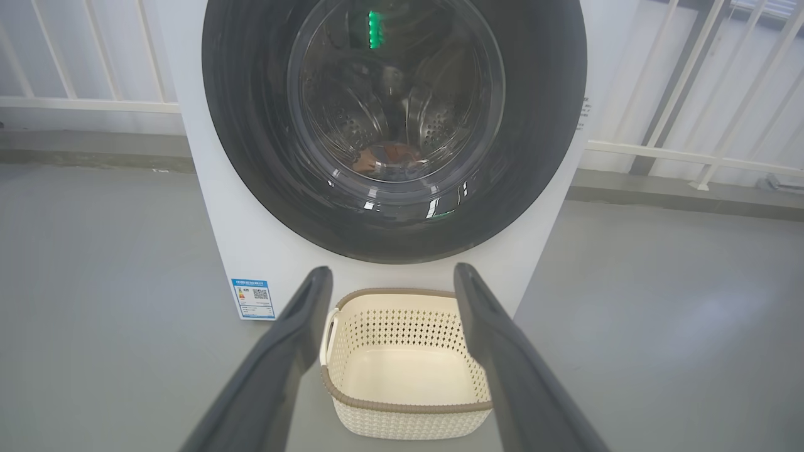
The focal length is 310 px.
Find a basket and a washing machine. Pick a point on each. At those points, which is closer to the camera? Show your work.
Basket: at (403, 375), depth ~ 56.3 cm
Washing machine: at (389, 115), depth ~ 45.1 cm
Compare the depths: 45.1 < 56.3
Answer: washing machine
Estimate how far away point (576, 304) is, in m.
0.758
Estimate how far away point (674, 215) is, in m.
1.277
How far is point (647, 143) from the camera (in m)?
1.357
